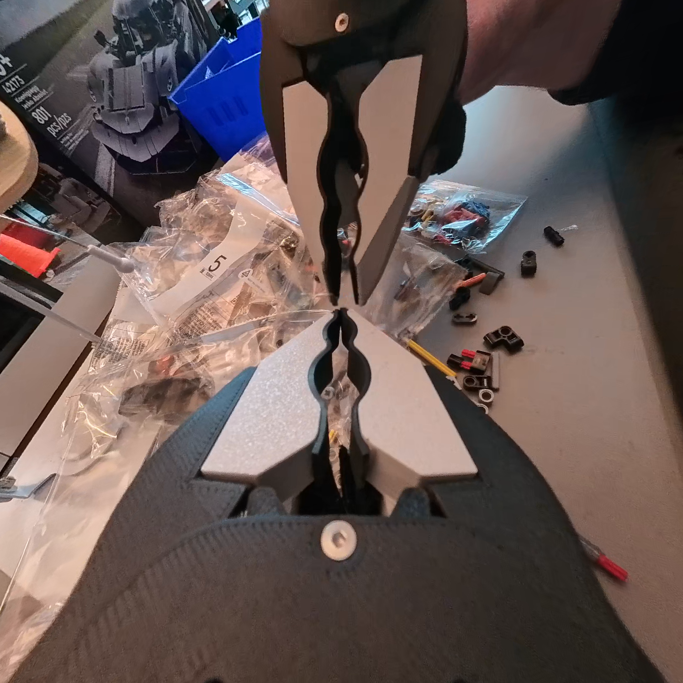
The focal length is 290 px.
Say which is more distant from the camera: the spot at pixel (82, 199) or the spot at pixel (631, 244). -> The spot at pixel (82, 199) is further away.
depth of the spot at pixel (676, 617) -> It's 10.7 cm away.
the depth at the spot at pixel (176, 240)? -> Its depth is about 32.2 cm.
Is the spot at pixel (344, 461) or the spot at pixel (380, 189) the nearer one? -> The spot at pixel (380, 189) sits closer.
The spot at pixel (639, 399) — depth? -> The depth is 14.2 cm.
